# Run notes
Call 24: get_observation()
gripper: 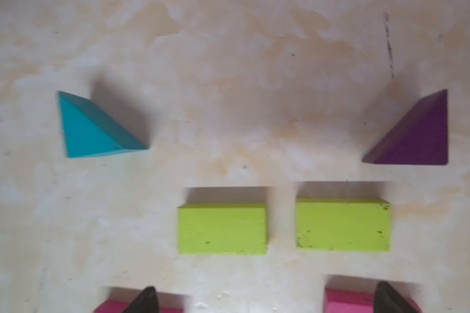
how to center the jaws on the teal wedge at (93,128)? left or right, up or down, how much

Left 10.7cm and up 2.7cm

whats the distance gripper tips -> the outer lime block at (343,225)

9.2cm

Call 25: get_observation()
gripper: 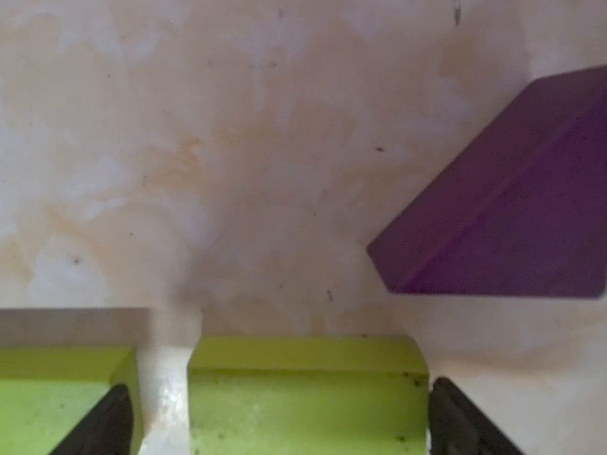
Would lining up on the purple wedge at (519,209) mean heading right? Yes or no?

Yes

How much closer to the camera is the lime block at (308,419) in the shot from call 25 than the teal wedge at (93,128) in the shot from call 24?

7.1cm

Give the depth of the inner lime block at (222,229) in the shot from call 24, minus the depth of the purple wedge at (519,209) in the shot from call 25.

10.2cm

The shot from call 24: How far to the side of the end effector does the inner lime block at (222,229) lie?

Left 2.6cm

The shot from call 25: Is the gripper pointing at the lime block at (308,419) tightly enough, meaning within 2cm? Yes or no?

Yes

